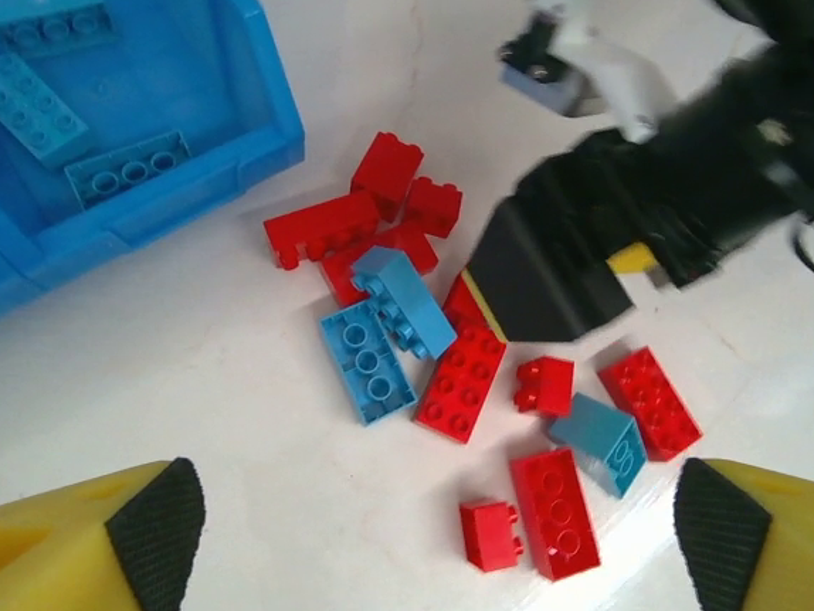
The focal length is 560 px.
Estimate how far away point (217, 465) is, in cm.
29.8
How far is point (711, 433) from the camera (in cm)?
36.0
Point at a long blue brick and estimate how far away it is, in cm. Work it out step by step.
Position in the image: (377, 384)
Endpoints: (343, 310), (391, 413)
Span in the image = √((391 - 343)² + (413 - 310)²) = 114 px
True span ≈ 6.4 cm
Distance = focal length × true span / span in the image = 560 × 6.4 / 114 = 31.4 cm
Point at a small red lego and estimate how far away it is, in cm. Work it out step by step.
Position in the image: (636, 382)
Endpoints: (622, 361), (679, 452)
Span in the image = √((679 - 622)² + (452 - 361)²) = 107 px
True span ≈ 6.2 cm
Distance = focal length × true span / span in the image = 560 × 6.2 / 107 = 32.4 cm
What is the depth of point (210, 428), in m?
0.302
